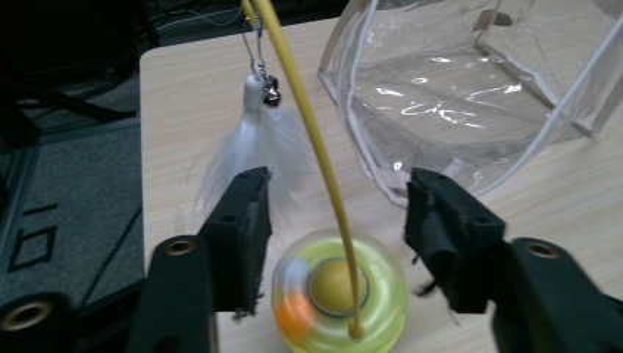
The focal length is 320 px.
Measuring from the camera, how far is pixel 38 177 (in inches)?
43.80

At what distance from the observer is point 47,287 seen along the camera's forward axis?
879 millimetres

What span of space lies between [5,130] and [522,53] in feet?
5.05

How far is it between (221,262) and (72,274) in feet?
3.58

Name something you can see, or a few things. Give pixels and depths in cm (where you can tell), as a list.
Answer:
- thin yellow stem (316, 147)
- white feather (251, 147)
- yellow-green round toy (338, 299): 18.9 cm
- clear plastic pouch (472, 96)

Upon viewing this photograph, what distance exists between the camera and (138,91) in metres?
1.42

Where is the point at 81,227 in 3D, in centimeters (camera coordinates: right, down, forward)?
(-72.2, 15.8, 99.3)

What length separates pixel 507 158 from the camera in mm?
331

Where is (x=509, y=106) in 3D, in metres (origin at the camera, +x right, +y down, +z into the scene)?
(0.239, -0.085, 0.383)

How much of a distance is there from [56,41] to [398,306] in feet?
5.32

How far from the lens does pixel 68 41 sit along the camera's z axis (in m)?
1.27

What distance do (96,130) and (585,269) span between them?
1488mm

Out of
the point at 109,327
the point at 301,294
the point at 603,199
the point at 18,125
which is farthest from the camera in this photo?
the point at 18,125

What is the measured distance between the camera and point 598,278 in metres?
0.26

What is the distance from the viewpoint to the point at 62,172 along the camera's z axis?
1125 millimetres

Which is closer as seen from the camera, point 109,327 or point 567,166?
point 109,327

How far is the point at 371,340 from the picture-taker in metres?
0.18

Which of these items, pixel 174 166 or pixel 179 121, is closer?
pixel 174 166
